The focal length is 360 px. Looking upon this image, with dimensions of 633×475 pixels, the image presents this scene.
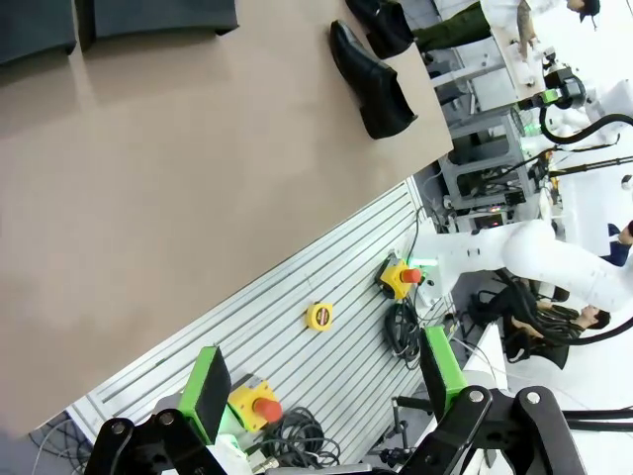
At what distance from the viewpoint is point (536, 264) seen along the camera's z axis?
0.728m

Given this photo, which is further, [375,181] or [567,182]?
[567,182]

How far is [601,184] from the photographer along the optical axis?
2.264m

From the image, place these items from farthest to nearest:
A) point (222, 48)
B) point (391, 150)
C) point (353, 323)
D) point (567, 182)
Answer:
point (567, 182)
point (353, 323)
point (391, 150)
point (222, 48)

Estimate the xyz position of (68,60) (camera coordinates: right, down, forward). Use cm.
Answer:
(-31.4, -23.1, 33.7)

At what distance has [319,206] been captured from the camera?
614 mm

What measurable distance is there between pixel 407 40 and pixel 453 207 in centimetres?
234.0

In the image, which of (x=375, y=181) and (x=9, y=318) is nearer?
(x=9, y=318)

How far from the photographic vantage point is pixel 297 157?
588 millimetres

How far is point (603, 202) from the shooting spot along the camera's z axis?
226.6 cm

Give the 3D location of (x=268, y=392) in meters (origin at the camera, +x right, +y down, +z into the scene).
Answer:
(-0.084, 0.265, 0.601)

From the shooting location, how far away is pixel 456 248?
0.915 metres

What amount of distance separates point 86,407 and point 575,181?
327.6cm

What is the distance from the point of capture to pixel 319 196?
0.616m

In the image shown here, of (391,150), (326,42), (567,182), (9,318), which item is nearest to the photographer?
(9,318)

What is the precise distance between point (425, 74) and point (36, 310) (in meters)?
1.070

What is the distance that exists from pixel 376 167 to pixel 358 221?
0.186 m

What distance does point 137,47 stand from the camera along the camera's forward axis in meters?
0.403

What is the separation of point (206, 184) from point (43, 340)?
0.293 meters

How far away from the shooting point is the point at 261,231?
52.9cm

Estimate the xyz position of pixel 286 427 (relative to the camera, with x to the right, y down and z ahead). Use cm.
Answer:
(-6.0, 37.4, 66.4)

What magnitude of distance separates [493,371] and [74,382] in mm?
1231

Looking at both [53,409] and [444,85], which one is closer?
[53,409]
